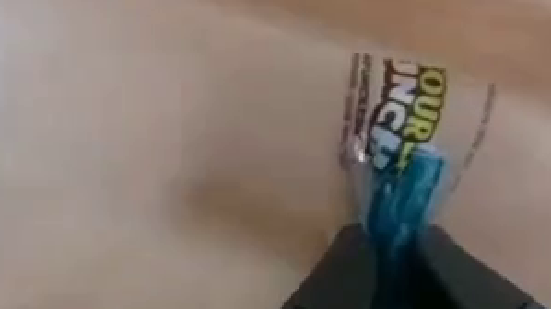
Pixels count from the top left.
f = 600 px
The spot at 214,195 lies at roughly 11.0 centimeters from the camera.
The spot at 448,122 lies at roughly 10.4 centimeters from the camera.
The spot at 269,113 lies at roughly 10.7 centimeters from the camera.
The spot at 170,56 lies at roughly 10.8 centimeters from the camera.
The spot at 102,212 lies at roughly 11.3 centimeters from the camera.
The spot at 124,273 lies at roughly 11.4 centimeters from the camera.
